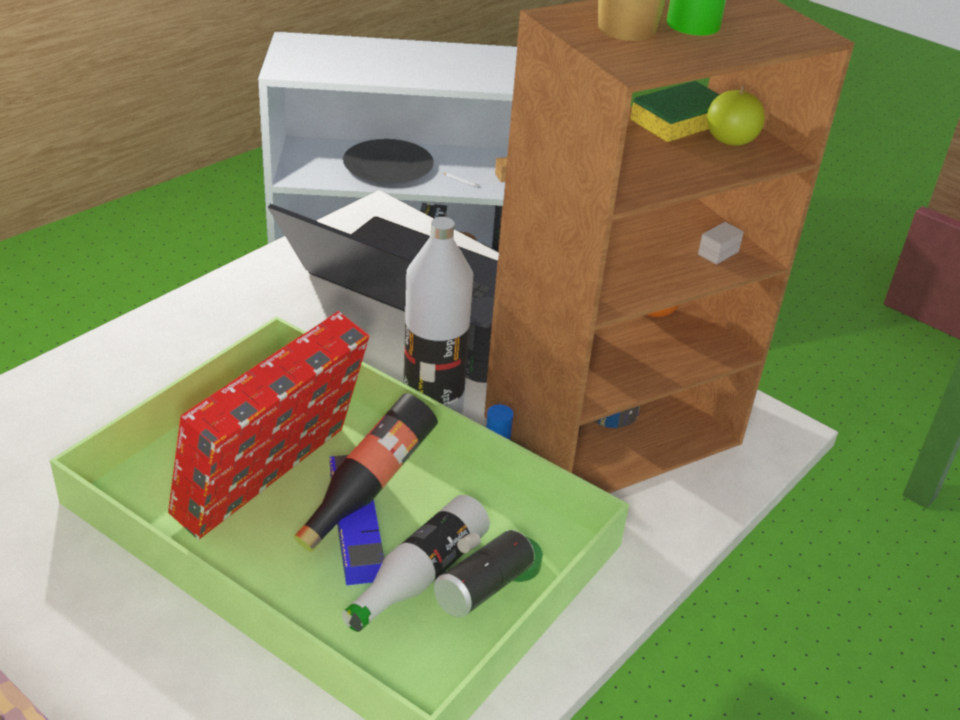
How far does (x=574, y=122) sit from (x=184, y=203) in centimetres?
282.6

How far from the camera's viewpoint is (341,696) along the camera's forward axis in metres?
1.264

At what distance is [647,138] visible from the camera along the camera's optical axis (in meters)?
1.389

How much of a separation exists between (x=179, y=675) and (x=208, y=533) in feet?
0.691

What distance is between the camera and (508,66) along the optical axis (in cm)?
280.2

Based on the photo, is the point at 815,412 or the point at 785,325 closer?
the point at 815,412

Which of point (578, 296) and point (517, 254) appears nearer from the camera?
point (578, 296)

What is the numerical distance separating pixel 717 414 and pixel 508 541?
17.92 inches

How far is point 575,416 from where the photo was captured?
4.661 ft

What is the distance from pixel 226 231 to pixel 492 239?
1035 mm

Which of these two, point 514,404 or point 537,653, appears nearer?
point 537,653

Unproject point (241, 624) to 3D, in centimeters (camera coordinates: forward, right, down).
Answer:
(132.7, -27.4, 30.4)

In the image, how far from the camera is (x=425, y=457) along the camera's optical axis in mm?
1582

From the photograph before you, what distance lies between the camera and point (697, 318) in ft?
5.306

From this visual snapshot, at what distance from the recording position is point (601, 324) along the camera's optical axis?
1.341m

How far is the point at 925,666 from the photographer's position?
2544mm

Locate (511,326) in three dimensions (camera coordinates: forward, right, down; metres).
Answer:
(1.510, 0.041, -0.044)

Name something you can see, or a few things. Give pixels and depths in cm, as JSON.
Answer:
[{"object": "block", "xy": [720, 242], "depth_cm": 143.9}]
